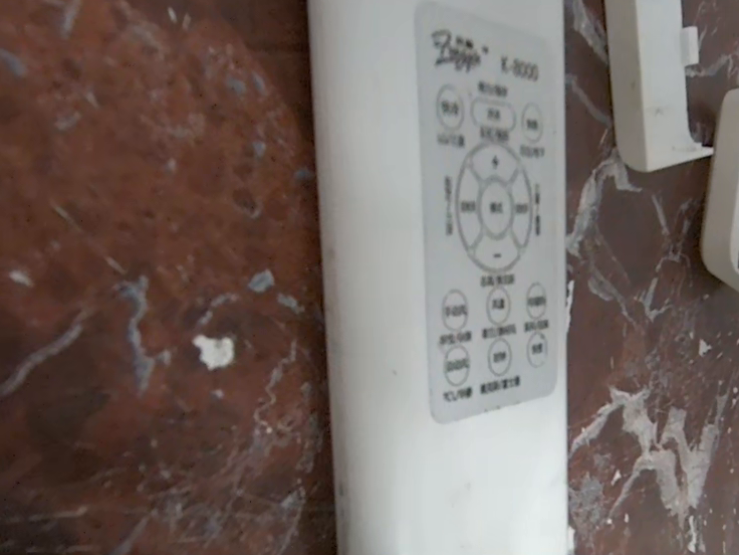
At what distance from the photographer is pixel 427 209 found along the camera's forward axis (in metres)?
0.106

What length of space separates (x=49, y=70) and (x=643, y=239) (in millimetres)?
149

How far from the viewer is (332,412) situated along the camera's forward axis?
106 mm

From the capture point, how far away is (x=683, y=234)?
0.658ft

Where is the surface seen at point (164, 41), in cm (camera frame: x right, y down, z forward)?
(-2.8, -2.9, 10.0)

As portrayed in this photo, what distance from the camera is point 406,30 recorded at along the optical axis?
10.4 centimetres

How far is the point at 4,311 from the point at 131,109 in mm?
30

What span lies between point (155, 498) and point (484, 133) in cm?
7.3

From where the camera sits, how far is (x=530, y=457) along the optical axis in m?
0.121

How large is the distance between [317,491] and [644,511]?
0.388 feet

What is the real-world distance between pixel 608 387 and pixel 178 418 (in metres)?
0.118

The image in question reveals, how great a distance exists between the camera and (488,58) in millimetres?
115

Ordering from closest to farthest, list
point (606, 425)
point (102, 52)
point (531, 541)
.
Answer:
point (102, 52) → point (531, 541) → point (606, 425)

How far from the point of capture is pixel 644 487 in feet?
0.606

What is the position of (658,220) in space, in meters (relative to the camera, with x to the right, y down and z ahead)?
(0.082, -0.014, 0.190)

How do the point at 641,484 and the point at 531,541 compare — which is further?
the point at 641,484

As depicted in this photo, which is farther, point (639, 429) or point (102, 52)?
point (639, 429)

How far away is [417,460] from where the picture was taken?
103 millimetres

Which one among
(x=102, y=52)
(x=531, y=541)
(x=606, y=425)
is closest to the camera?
(x=102, y=52)

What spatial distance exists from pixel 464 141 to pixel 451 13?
0.018 meters

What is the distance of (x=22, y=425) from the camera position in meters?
0.085

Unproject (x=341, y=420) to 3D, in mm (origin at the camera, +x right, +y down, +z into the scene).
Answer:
(-4, 21, 104)

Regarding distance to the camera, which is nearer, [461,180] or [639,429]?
[461,180]
